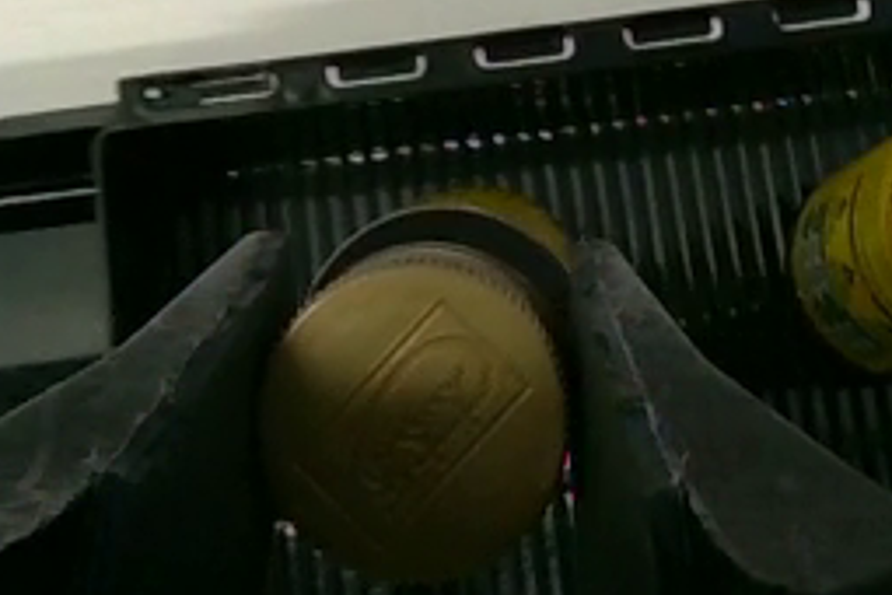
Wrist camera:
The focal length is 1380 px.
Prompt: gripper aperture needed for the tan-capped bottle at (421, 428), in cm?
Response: It's about 2 cm across.

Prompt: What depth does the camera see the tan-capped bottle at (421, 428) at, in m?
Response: Estimated at 0.10 m.

